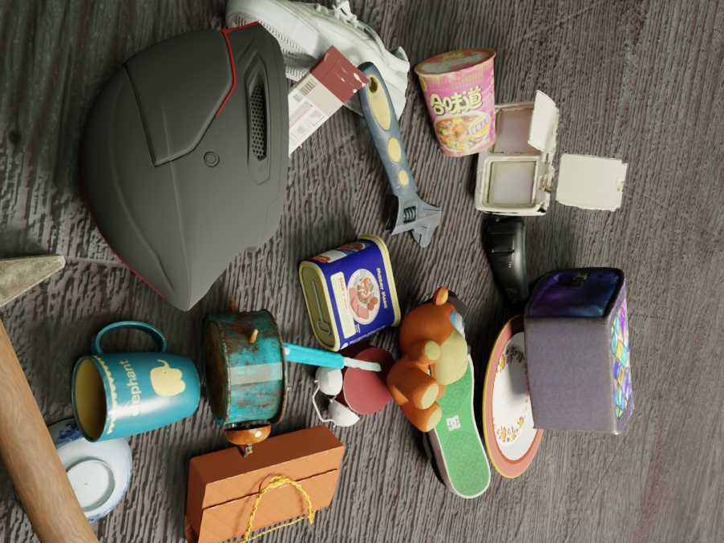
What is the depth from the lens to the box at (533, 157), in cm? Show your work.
Opposite edges: (476, 164), (627, 164)
Actual size across the view: about 18.4 cm
Size in the image = 627 - 476 = 151 px
Focal length: about 740 px
Depth = focal length * actual size / size in the image = 740 * 18.4 / 151 = 90.2 cm
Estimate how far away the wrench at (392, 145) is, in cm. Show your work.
Opposite edges: (374, 65), (420, 246)
Actual size across the view: about 21.5 cm
Size in the image = sqrt((420 - 374)^2 + (246 - 65)^2) = 187 px
Depth = focal length * actual size / size in the image = 740 * 21.5 / 187 = 85.1 cm
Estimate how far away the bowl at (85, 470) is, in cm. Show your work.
Opposite edges: (66, 418), (107, 514)
Actual size across the view: about 10.2 cm
Size in the image = sqrt((107 - 66)^2 + (514 - 418)^2) = 104 px
Depth = focal length * actual size / size in the image = 740 * 10.2 / 104 = 72.6 cm
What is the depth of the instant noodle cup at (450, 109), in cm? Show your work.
Opposite edges: (454, 50), (454, 156)
Actual size across the view: about 13.0 cm
Size in the image = 156 - 50 = 106 px
Depth = focal length * actual size / size in the image = 740 * 13.0 / 106 = 90.8 cm
